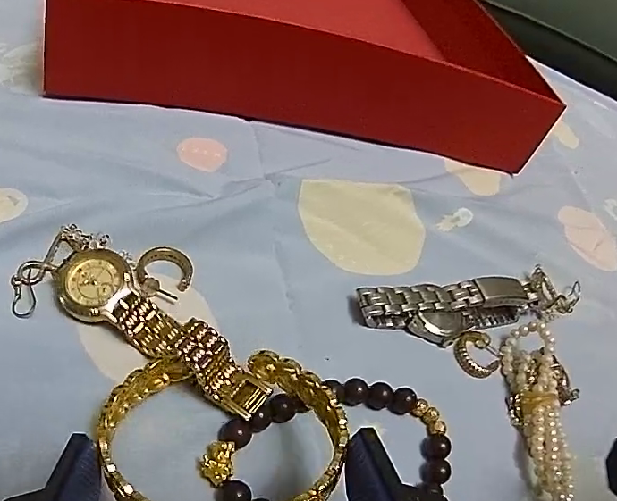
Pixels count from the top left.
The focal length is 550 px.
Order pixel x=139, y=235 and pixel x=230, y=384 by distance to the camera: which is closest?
pixel x=230, y=384

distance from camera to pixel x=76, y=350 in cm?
about 14.2 centimeters

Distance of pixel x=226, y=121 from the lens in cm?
about 23.1 centimeters

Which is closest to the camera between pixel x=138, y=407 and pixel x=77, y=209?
pixel x=138, y=407

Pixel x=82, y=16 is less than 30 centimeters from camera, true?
yep

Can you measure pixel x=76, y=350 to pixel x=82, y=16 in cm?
about 12.5 centimeters

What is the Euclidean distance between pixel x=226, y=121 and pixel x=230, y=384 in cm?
about 12.7 centimeters

